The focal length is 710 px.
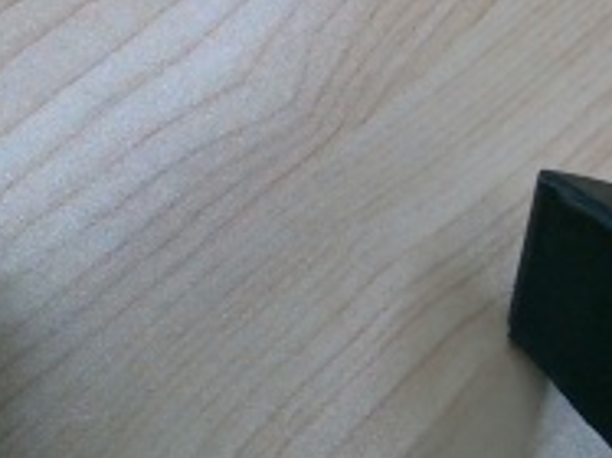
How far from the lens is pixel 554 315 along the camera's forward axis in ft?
0.298

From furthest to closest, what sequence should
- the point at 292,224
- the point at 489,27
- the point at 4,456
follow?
the point at 489,27
the point at 292,224
the point at 4,456

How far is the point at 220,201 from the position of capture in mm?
107

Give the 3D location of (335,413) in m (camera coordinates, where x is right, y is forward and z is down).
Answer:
(0.003, 0.097, 0.025)

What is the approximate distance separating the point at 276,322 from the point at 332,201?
0.070 ft

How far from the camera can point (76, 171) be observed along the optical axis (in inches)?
4.12

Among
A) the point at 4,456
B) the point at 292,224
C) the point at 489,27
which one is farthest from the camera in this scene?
the point at 489,27

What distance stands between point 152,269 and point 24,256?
1.9 cm

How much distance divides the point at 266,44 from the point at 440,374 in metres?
0.060

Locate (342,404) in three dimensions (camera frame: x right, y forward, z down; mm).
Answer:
(4, 98, 24)

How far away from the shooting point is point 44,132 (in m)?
0.106

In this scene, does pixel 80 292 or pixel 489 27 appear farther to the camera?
pixel 489 27

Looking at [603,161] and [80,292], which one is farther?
[603,161]

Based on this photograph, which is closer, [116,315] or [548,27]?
[116,315]

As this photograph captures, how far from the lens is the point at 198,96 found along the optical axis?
114 millimetres

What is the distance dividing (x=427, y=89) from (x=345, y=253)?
33 mm

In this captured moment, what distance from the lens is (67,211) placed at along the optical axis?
0.333ft

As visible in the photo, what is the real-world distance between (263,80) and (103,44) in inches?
1.08

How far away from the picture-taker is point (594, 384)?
0.281ft

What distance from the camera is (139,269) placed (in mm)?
100

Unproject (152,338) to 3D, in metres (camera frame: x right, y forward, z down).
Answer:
(-0.021, 0.096, 0.015)

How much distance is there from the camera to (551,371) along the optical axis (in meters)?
0.096

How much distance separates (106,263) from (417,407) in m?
0.047
